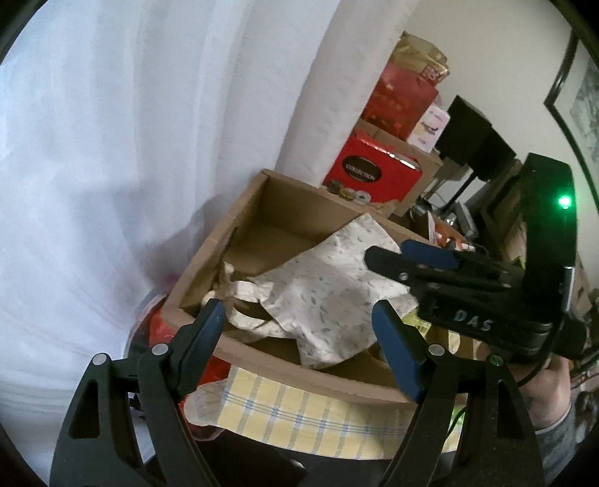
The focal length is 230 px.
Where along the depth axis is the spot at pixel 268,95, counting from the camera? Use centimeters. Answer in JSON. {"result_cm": 21.6}
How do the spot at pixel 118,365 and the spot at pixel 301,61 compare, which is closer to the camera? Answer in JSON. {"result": "spot at pixel 118,365"}
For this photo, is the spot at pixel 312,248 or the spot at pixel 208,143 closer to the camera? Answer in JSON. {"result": "spot at pixel 208,143"}
